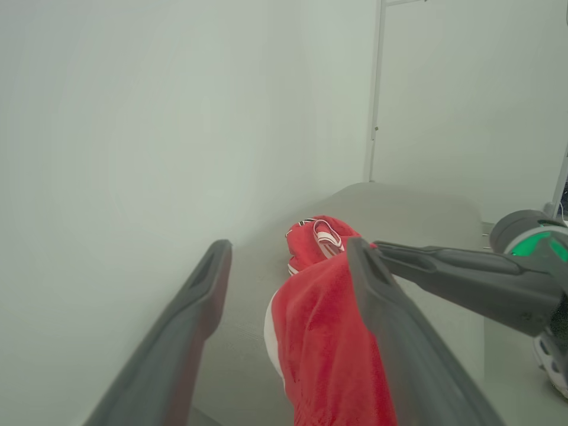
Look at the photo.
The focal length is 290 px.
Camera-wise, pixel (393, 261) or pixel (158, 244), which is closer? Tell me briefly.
Looks like pixel (393, 261).
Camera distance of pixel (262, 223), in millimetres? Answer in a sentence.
It's roughly 1024 mm from the lens.
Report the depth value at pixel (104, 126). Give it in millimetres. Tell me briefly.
540 mm.
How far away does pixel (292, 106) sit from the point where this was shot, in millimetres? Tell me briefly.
Estimated at 1042 mm.
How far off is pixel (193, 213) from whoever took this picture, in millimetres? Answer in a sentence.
Its depth is about 756 mm.
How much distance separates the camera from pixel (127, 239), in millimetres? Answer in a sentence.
The depth is 619 mm.
